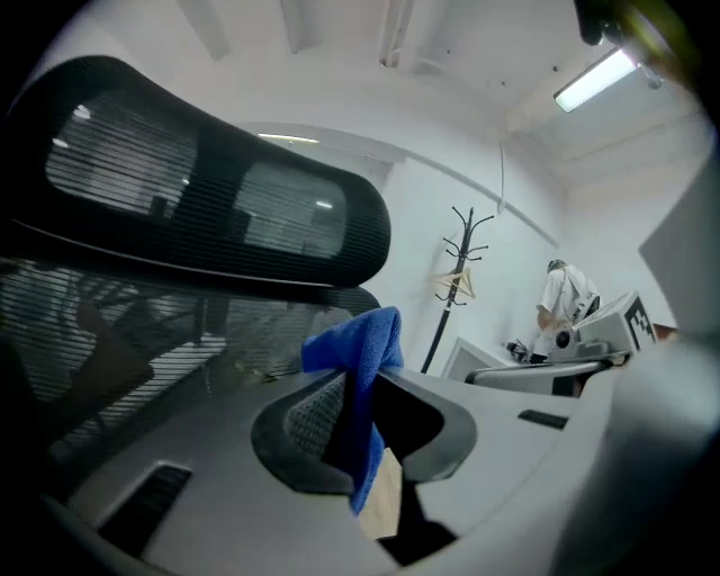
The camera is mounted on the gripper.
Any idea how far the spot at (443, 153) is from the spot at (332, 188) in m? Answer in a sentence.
Going straight from the spot at (443, 153) to the spot at (332, 188) covers 1.70 m.

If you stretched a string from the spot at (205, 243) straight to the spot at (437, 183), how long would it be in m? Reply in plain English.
Straight-line distance, the spot at (205, 243) to the spot at (437, 183): 1.65 m.

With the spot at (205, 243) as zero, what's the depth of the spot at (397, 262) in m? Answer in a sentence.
The spot at (397, 262) is farther from the camera than the spot at (205, 243) by 1.19 m.

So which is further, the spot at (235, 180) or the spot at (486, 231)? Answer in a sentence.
Measured from the camera, the farther of the spot at (235, 180) and the spot at (486, 231) is the spot at (486, 231).

